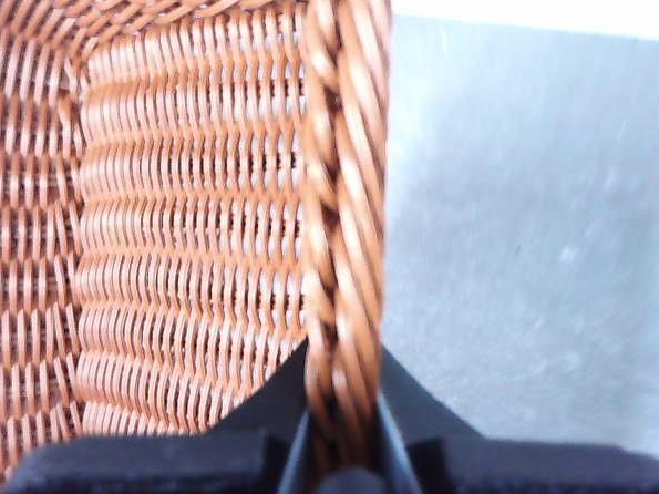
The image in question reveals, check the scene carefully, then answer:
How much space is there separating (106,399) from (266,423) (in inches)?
6.27

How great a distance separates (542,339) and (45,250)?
0.343m

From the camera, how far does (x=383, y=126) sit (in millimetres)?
87

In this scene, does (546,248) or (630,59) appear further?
(630,59)

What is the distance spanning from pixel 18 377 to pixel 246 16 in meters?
0.174

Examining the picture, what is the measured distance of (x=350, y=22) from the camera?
0.086m

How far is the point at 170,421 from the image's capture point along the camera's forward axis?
0.195 meters

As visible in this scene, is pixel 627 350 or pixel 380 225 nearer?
pixel 380 225

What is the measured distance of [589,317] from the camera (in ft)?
1.271

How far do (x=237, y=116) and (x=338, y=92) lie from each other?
104 millimetres

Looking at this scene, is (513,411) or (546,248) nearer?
(513,411)

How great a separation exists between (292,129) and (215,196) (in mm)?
41

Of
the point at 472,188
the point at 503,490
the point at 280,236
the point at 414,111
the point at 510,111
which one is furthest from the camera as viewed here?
the point at 414,111

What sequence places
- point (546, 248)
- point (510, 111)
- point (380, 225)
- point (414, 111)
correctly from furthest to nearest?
point (414, 111) > point (510, 111) > point (546, 248) > point (380, 225)

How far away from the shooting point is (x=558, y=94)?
19.53 inches

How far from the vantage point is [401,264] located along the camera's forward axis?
17.83 inches

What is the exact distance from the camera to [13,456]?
211 mm

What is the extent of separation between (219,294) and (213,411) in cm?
4.2

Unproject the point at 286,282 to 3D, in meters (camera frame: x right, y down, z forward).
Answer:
(-0.015, 0.012, 0.173)

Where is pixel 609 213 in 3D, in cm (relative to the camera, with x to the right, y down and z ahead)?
(24.1, -2.9, 42.3)

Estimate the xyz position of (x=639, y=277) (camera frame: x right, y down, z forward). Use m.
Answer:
(0.247, 0.024, 0.392)

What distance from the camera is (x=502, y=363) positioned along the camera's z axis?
0.389m

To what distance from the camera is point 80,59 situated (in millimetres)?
228
